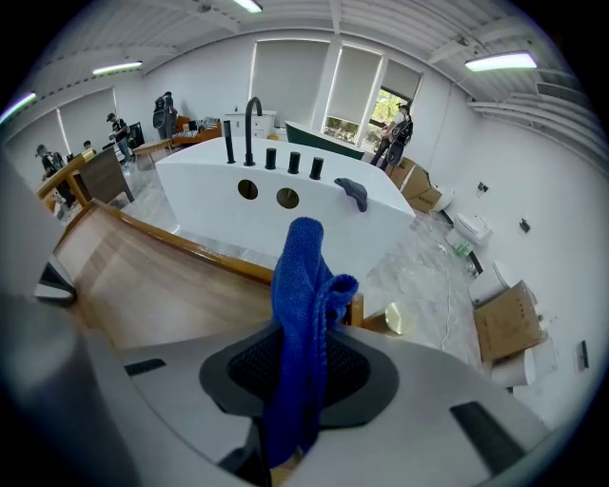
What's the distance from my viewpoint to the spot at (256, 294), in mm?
Looks like 135mm.
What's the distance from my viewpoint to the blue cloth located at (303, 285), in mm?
Looks like 96mm.
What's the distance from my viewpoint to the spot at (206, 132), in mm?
Looks like 2308mm.
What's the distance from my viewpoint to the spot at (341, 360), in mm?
Looks like 69mm.
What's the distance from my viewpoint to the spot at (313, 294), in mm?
Looks like 95mm.
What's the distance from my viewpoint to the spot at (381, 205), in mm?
Looks like 578mm.
